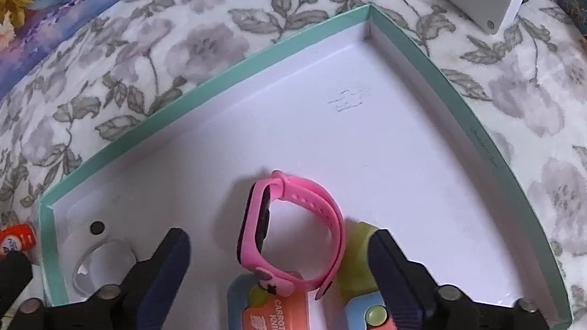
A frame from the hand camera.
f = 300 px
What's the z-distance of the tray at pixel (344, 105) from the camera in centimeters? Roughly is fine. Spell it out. Eighteen centimetres
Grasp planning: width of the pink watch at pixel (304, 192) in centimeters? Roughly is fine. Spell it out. Five centimetres
